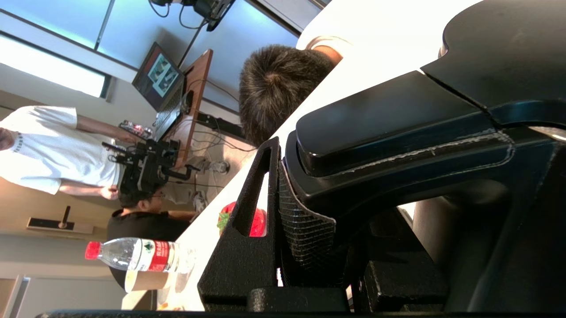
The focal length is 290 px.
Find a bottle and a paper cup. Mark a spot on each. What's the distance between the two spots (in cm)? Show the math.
Bottle: pixel (126, 253), depth ≈ 56.9 cm
Paper cup: pixel (142, 281), depth ≈ 65.8 cm
Offset in the image plane ≈ 9.4 cm
Depth offset = 65.8 - 56.9 = 8.9 cm
Distance = sqrt(offset in the image plane^2 + depth offset^2) = sqrt(9.4^2 + 8.9^2) = 12.9 cm
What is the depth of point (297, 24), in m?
1.58
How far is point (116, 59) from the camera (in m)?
1.48
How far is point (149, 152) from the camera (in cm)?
108.5
